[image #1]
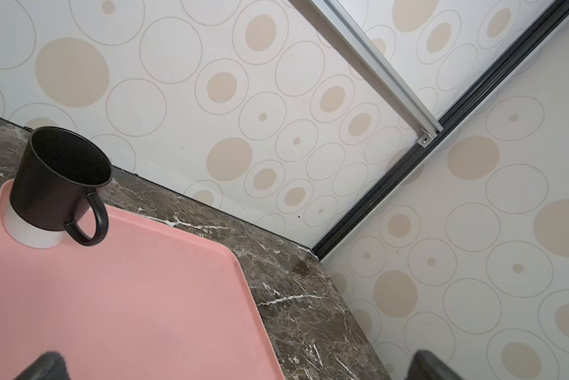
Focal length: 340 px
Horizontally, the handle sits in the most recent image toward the left.
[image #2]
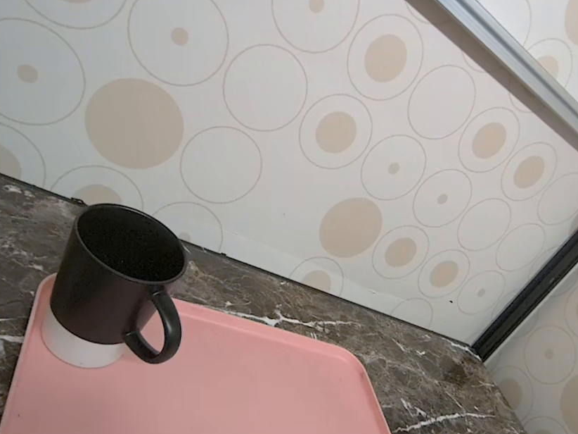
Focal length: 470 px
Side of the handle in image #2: left.
